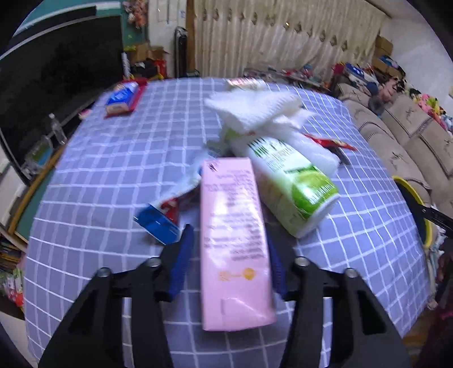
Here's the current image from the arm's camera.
Operator: Determine whether the pink carton at pixel column 236, row 288 is wider than 6 centimeters.
Robot: No.
Operator: How far back from the lens is the pink carton at pixel column 236, row 288?
Robot: 8.1 centimeters.
